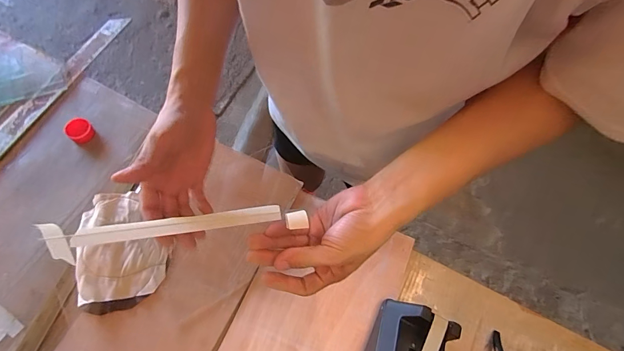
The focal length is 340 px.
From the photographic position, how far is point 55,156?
21.86 inches

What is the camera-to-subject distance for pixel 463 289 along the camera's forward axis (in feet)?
1.700

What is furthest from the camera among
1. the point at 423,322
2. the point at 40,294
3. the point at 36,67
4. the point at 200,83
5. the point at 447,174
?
the point at 36,67

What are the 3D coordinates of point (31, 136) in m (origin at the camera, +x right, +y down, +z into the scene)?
(-0.482, -0.066, 0.567)

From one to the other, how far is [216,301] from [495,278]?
1.187m

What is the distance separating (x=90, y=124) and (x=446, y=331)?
630 mm

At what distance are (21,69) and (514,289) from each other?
1642mm

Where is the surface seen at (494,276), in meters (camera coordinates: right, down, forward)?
(0.677, 0.380, 1.308)

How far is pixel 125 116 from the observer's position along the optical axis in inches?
23.65

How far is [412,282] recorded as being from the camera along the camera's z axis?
51.7 centimetres

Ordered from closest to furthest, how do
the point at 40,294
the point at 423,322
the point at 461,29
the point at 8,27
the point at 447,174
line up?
1. the point at 461,29
2. the point at 447,174
3. the point at 423,322
4. the point at 40,294
5. the point at 8,27

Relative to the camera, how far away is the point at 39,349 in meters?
0.425

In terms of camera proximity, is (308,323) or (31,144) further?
(31,144)

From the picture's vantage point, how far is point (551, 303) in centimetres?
131.3

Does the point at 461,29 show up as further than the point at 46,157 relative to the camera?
No

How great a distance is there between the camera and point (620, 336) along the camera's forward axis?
4.104ft

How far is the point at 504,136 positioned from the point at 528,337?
0.335 meters

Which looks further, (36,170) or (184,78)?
(36,170)

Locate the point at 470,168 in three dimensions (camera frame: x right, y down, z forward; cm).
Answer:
(14.8, -0.6, 33.2)

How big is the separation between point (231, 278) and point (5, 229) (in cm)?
35.5

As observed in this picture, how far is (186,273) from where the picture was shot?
1.580 feet

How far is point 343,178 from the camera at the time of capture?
691mm

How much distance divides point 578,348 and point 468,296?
0.163 meters
